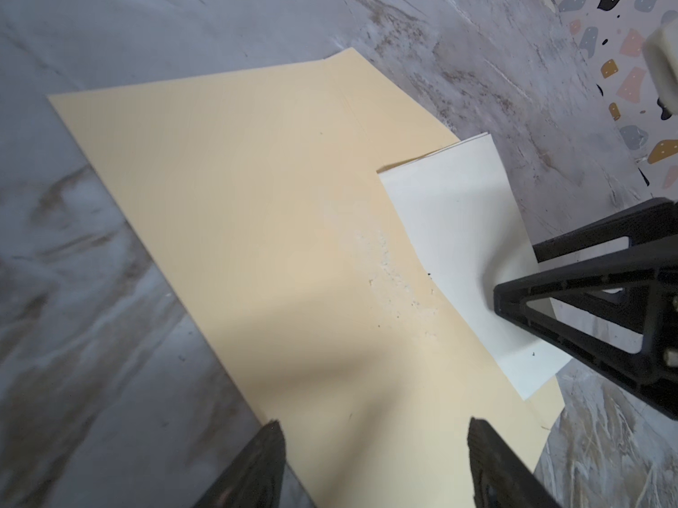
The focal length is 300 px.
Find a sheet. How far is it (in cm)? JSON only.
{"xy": [449, 191], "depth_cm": 16.8}
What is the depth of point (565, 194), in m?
0.27
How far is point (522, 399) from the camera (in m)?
0.17
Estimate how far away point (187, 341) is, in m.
0.09
